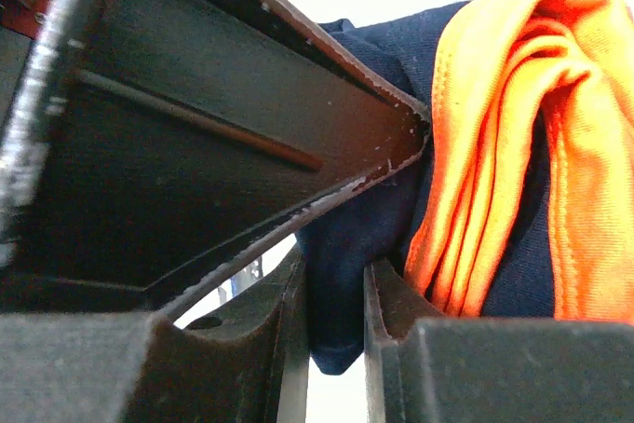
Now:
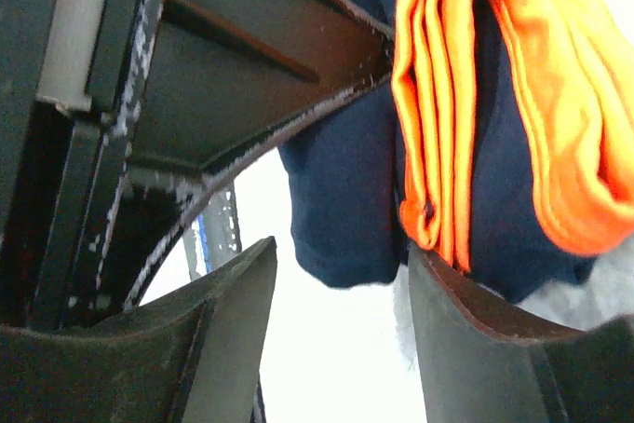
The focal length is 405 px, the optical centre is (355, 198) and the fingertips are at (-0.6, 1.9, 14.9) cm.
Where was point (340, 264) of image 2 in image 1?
[336, 353]
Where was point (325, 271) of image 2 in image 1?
[324, 360]
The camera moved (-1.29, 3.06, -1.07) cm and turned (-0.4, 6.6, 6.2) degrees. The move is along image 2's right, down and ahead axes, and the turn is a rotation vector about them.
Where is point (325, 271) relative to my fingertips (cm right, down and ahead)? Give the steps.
Match in image 1: (324, 360)
Lens distortion: small
Corrected for the turn = (324, 360) rotated by (0.4, -6.6, -6.2) degrees = (295, 364)
Parallax in y = 364 - 271 = 93 px
Pixels from centre = 364 - 198 = 166 px
Depth = (focal length * move down - pixels from centre * move ahead) / parallax = (405 * 3.06 - 166 * (-1.07)) / 93 = (1239.3 - (-177.62)) / 93 = 1416.92 / 93 = 15.2 cm
Right of the camera = (x - centre x) * depth / focal length = (325 - 355) * 15.2 / 405 = -1.1 cm
Down from the camera = (y - centre y) * depth / focal length = (271 - 198) * 15.2 / 405 = 2.7 cm
Offset = (right, down, depth) - fingertips = (-1.1, 2.7, 15.2) - (-0.6, 1.9, 14.9) = (-0.5, 0.8, 0.3) cm
Between the fingers? yes
